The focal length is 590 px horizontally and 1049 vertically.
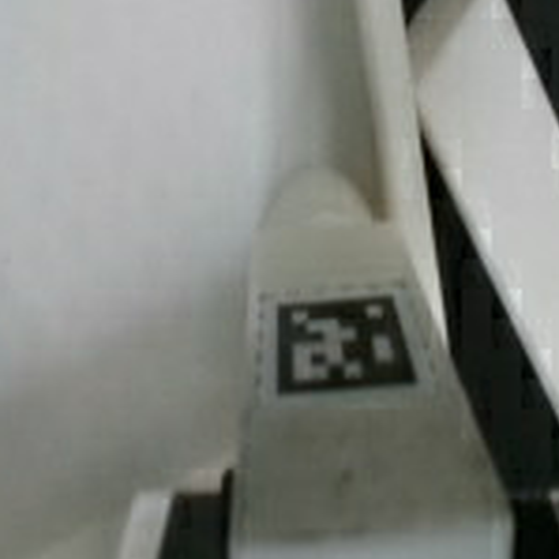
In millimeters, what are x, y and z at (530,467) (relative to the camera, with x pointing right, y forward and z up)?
(73, 169, -30)

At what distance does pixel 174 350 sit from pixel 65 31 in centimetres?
5.1

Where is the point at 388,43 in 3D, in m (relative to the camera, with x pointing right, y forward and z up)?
(0.022, 0.117, 0.027)

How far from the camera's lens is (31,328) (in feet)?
0.51

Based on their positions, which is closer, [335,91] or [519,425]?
[335,91]

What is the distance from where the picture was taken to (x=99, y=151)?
0.15 meters

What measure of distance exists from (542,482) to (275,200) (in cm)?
9.2

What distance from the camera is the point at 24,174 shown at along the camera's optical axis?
0.15 meters

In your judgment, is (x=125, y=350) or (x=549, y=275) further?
(x=125, y=350)

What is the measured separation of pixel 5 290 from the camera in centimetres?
15.4

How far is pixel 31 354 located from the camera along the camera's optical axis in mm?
153

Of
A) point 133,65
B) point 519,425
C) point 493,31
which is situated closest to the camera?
point 493,31

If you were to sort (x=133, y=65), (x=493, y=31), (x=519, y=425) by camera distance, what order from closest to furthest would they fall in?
(x=493, y=31)
(x=133, y=65)
(x=519, y=425)

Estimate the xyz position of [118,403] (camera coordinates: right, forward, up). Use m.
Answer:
(-0.040, 0.151, -0.017)

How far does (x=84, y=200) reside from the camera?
5.92 inches

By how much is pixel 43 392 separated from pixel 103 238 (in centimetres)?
2.5

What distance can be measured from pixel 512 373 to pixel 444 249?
0.03 metres

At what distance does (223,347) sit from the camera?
14.8cm

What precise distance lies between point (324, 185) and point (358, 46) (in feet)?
0.07

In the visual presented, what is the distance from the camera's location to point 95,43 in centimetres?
14.3

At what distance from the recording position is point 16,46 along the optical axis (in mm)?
143

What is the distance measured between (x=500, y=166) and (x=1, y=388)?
0.378 feet

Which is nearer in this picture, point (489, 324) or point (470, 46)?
point (470, 46)
